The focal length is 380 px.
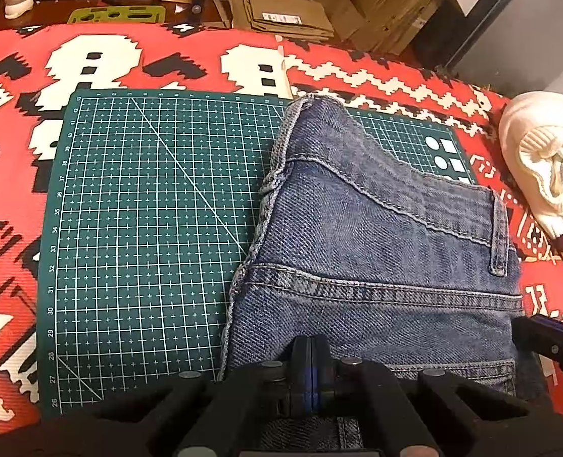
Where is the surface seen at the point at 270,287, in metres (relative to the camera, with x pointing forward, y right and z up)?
(0.143, -0.004, -0.022)

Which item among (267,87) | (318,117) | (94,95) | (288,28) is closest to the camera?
(318,117)

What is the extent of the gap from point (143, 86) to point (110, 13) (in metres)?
0.977

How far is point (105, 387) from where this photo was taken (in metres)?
0.137

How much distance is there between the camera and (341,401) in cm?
9.3

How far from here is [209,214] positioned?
0.192 m

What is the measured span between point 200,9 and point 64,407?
119.9 cm

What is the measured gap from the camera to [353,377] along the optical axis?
0.100 meters

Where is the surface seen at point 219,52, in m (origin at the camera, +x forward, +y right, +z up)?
(0.262, -0.049, 0.134)

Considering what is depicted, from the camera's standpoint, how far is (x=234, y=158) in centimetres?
21.4

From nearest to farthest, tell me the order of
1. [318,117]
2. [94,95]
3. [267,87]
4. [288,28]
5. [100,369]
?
[100,369]
[318,117]
[94,95]
[267,87]
[288,28]

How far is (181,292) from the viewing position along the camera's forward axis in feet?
0.551

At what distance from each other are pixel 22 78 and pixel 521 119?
39.3 cm

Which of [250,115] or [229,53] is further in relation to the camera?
[229,53]

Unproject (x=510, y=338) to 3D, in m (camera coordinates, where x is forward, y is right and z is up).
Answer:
(0.198, 0.144, -0.067)

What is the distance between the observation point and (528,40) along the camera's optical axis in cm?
109.2

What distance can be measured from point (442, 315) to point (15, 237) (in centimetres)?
22.1

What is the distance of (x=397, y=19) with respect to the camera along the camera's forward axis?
1116 millimetres

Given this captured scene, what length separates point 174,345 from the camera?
0.155 m

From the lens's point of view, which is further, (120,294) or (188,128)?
(188,128)

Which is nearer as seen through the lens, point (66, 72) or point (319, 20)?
point (66, 72)

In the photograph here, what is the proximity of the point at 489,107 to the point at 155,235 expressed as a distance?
370 millimetres

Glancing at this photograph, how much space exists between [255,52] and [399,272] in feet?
0.674
